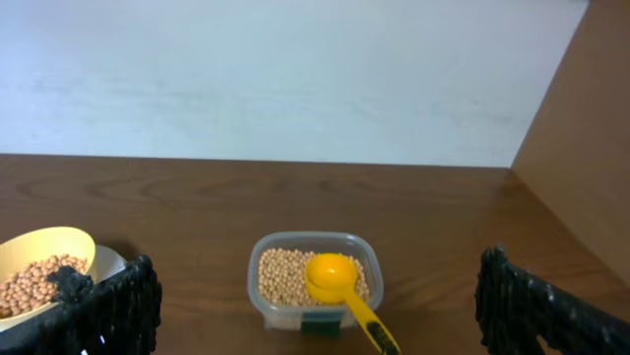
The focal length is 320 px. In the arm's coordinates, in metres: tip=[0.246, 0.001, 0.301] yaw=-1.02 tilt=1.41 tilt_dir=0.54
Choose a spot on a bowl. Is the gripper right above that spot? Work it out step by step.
Bowl: pixel (57, 241)
Spot straight below the gripper: below the picture
Offset right in the picture ≈ -0.300 m
Offset up in the picture ≈ 0.217 m
Picture right, in the arm's axes = (cos(yaw), sin(yaw)) = (cos(-1.02), sin(-1.02)) = (0.523, -0.852)
Picture up, in the arm's axes = (-sin(yaw), cos(yaw)) = (0.852, 0.523)
Move = offset right × picture right + offset up × picture up = -0.300 × (0.523, -0.852) + 0.217 × (0.852, 0.523) = (0.028, 0.369) m
New position = tip + move = (0.246, 0.001) + (0.028, 0.369) = (0.274, 0.370) m
Distance to move = √(0.028² + 0.369²) = 0.370 m
Lined up (within 0.02 m)? 0.370 ≥ 0.02, so no
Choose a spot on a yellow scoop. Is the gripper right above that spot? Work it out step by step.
Yellow scoop: pixel (331, 270)
Spot straight below the gripper: below the picture
Offset right in the picture ≈ 0.039 m
Offset up in the picture ≈ 0.206 m
Picture right, in the arm's axes = (cos(yaw), sin(yaw)) = (cos(-1.02), sin(-1.02)) = (0.523, -0.852)
Picture up, in the arm's axes = (-sin(yaw), cos(yaw)) = (0.852, 0.523)
Move = offset right × picture right + offset up × picture up = 0.039 × (0.523, -0.852) + 0.206 × (0.852, 0.523) = (0.196, 0.075) m
New position = tip + move = (0.246, 0.001) + (0.196, 0.075) = (0.442, 0.076) m
Distance to move = √(0.196² + 0.075²) = 0.210 m
Lined up (within 0.02 m)? 0.210 ≥ 0.02, so no
